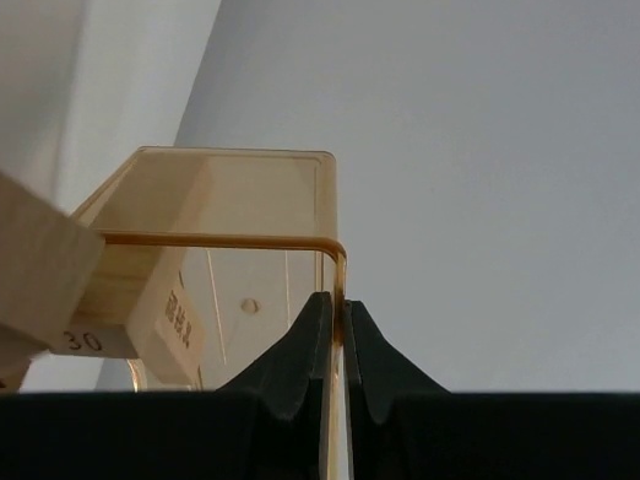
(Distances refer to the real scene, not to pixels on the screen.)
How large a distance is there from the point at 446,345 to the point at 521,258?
0.525 feet

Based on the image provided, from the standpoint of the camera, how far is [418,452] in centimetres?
3.1

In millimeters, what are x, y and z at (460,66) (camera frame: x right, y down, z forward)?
(155, -191, 523)

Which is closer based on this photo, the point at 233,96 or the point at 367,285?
the point at 233,96

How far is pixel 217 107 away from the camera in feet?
1.769

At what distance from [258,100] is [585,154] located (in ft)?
1.281

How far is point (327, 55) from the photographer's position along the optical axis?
0.516m

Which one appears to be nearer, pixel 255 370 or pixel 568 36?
pixel 255 370

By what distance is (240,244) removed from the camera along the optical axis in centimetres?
13.8

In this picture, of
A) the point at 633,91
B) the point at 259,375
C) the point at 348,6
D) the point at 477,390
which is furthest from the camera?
the point at 477,390

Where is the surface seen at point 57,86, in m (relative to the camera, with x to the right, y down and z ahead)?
(-0.082, -0.048, 0.154)

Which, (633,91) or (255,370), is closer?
(255,370)

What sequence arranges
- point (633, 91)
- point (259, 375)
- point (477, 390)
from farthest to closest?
point (477, 390) → point (633, 91) → point (259, 375)

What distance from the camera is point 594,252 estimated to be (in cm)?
60.5

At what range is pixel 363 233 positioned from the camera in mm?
609

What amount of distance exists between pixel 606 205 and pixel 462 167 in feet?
0.622

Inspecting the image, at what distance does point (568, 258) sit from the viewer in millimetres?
609

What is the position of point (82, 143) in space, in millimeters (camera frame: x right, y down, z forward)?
(-98, -40, 202)

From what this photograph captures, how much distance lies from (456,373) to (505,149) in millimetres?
327

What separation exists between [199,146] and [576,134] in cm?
44.5

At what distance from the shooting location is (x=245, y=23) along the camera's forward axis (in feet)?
1.640

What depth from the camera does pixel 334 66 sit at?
52.2 centimetres

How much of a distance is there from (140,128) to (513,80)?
0.414 m
